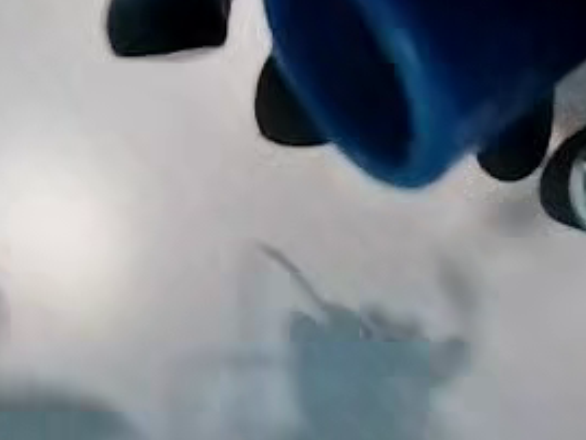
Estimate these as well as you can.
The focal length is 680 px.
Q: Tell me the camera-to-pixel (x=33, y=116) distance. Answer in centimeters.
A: 36.3 centimetres
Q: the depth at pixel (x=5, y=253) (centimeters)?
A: 34.5 centimetres
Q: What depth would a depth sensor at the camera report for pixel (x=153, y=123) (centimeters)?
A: 37.4 centimetres
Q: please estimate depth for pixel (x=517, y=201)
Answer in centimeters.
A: 39.1 centimetres
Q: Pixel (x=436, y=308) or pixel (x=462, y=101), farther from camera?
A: pixel (x=436, y=308)
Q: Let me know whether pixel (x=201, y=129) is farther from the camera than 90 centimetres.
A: no
